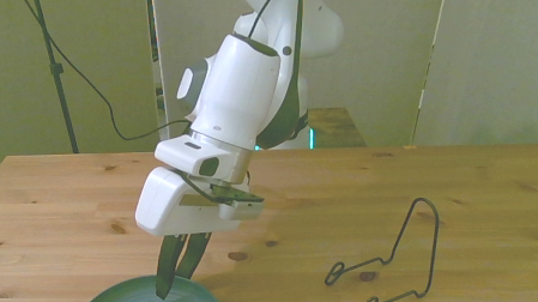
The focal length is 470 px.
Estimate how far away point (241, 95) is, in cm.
55.1
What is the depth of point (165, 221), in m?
0.54
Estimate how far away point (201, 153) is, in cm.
54.4
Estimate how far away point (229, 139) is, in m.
0.56
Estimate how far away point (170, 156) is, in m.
0.54
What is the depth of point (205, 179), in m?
0.55
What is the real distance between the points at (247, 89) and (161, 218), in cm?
18.1
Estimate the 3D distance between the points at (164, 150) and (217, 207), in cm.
12.2
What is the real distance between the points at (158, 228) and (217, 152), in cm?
11.3
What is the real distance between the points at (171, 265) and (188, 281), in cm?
6.1
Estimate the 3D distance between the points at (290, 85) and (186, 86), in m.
0.16
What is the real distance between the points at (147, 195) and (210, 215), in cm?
10.8
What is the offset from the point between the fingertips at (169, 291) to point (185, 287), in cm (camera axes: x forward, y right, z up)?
1.0, 2.0, 0.4
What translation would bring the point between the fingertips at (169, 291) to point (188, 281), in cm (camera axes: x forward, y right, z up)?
1.1, 2.5, 1.2
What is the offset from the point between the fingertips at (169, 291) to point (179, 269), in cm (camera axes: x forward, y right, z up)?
1.7, 1.2, 2.8
